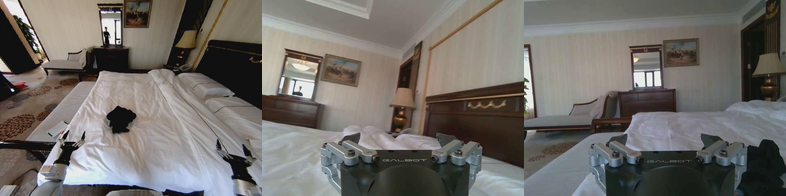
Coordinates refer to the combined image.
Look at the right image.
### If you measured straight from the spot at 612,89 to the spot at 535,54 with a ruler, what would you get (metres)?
1.95 m

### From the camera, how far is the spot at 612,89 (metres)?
3.73 m

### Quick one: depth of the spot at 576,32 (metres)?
3.65 m

